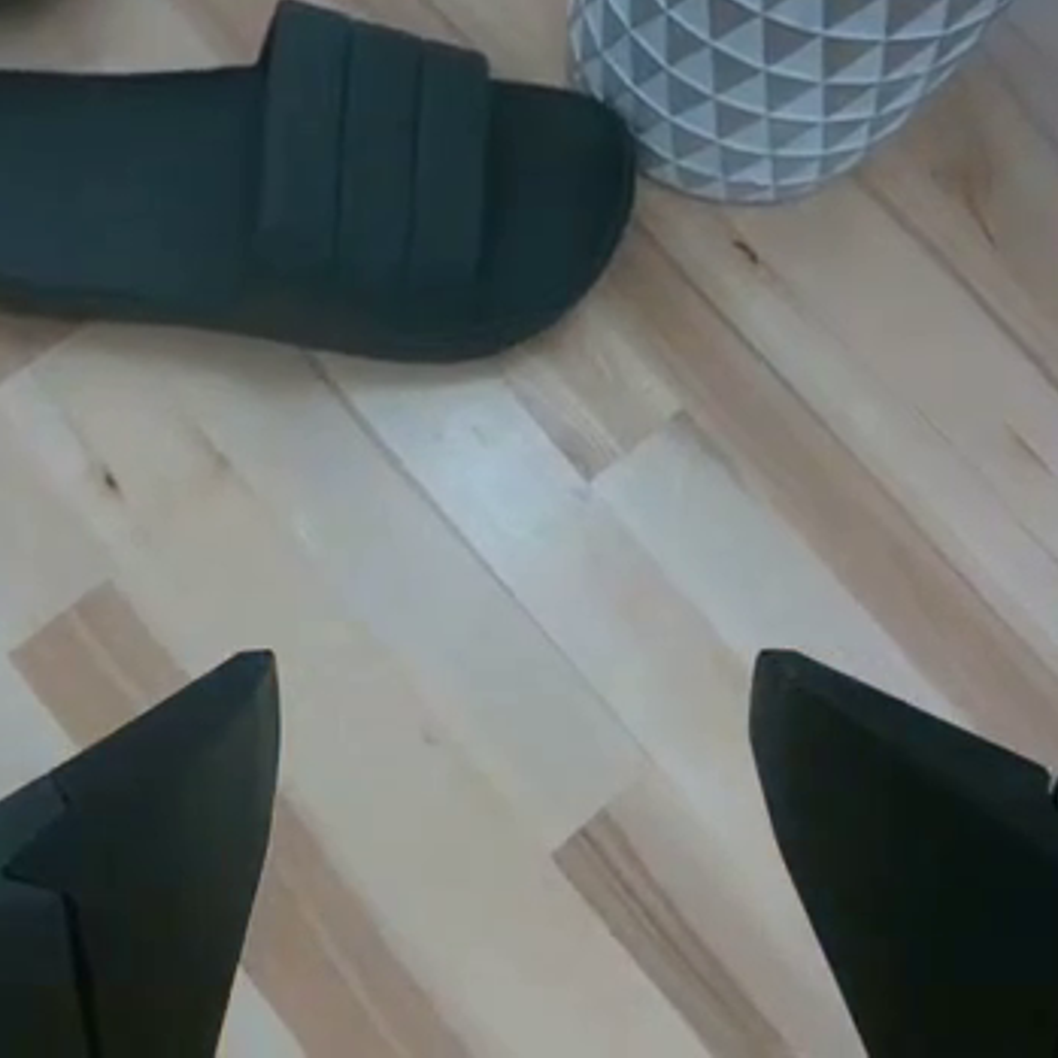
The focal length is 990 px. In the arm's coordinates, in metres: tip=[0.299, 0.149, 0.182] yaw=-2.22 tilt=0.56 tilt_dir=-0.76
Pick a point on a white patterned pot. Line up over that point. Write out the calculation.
White patterned pot: pixel (762, 68)
Spot straight below the gripper: (413, 702)
Error right in the picture ~ 0.095 m
Error up in the picture ~ 0.180 m
Picture right, in the arm's axes = (cos(yaw), sin(yaw)) = (cos(-2.22), sin(-2.22)) = (-0.605, -0.797)
Picture up, in the arm's axes = (-sin(yaw), cos(yaw)) = (0.797, -0.605)
Move = error right * picture right + error up * picture up = 0.095 * (-0.605, -0.797) + 0.180 * (0.797, -0.605) = (0.086, -0.185) m
New position = tip + move = (0.299, 0.149) + (0.086, -0.185) = (0.385, -0.036) m
Distance to move = sqrt(0.086**2 + (-0.185)**2) = 0.204 m
Lined up already (within 0.02 m)? 0.204 >= 0.02, so no
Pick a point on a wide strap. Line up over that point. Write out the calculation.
Wide strap: pixel (377, 92)
Spot straight below the gripper: (413, 702)
Error right in the picture ~ -0.016 m
Error up in the picture ~ 0.175 m
Picture right, in the arm's axes = (cos(yaw), sin(yaw)) = (cos(-2.22), sin(-2.22)) = (-0.605, -0.797)
Picture up, in the arm's axes = (-sin(yaw), cos(yaw)) = (0.797, -0.605)
Move = error right * picture right + error up * picture up = -0.016 * (-0.605, -0.797) + 0.175 * (0.797, -0.605) = (0.149, -0.093) m
New position = tip + move = (0.299, 0.149) + (0.149, -0.093) = (0.448, 0.056) m
Distance to move = sqrt(0.149**2 + (-0.093)**2) = 0.176 m
Lined up already (within 0.02 m)? 0.176 >= 0.02, so no
